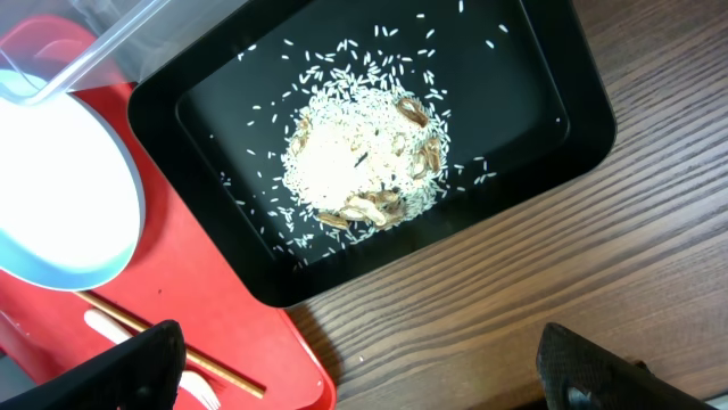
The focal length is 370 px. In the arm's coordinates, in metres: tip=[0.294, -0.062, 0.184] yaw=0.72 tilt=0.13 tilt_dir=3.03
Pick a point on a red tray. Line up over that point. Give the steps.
Red tray: at (178, 284)
Spot straight below the gripper: (384, 169)
Gap right in the picture ≈ -0.185 m
Gap up in the picture ≈ -0.115 m
Picture right, in the arm's axes = (cos(yaw), sin(yaw)) = (cos(0.72), sin(0.72)) = (0.752, 0.659)
Picture up, in the arm's axes = (-sin(yaw), cos(yaw)) = (-0.659, 0.752)
Move = gap right * picture right + gap up * picture up = -0.185 * (0.752, 0.659) + (-0.115) * (-0.659, 0.752) = (-0.063, -0.208) m
Goal = tip + move = (0.294, -0.062) + (-0.063, -0.208) = (0.231, -0.270) m
Distance to move = sqrt((-0.063)^2 + (-0.208)^2) = 0.217 m
Lined up before the move (within 0.02 m)? 0.217 >= 0.02, so no
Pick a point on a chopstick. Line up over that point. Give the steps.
Chopstick: at (196, 358)
Spot straight below the gripper: (384, 169)
Gap right in the picture ≈ -0.178 m
Gap up in the picture ≈ -0.197 m
Picture right, in the arm's axes = (cos(yaw), sin(yaw)) = (cos(0.72), sin(0.72)) = (0.752, 0.659)
Picture up, in the arm's axes = (-sin(yaw), cos(yaw)) = (-0.659, 0.752)
Move = gap right * picture right + gap up * picture up = -0.178 * (0.752, 0.659) + (-0.197) * (-0.659, 0.752) = (-0.004, -0.265) m
Goal = tip + move = (0.294, -0.062) + (-0.004, -0.265) = (0.290, -0.327) m
Distance to move = sqrt((-0.004)^2 + (-0.265)^2) = 0.265 m
Lined up before the move (within 0.02 m)? 0.265 >= 0.02, so no
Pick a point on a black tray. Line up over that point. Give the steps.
Black tray: at (531, 120)
Spot straight below the gripper: (384, 169)
Gap right in the picture ≈ 0.100 m
Gap up in the picture ≈ 0.037 m
Picture right, in the arm's axes = (cos(yaw), sin(yaw)) = (cos(0.72), sin(0.72)) = (0.752, 0.659)
Picture up, in the arm's axes = (-sin(yaw), cos(yaw)) = (-0.659, 0.752)
Move = gap right * picture right + gap up * picture up = 0.100 * (0.752, 0.659) + 0.037 * (-0.659, 0.752) = (0.051, 0.094) m
Goal = tip + move = (0.294, -0.062) + (0.051, 0.094) = (0.345, 0.032) m
Distance to move = sqrt(0.051^2 + 0.094^2) = 0.107 m
Lined up before the move (within 0.02 m)? 0.107 >= 0.02, so no
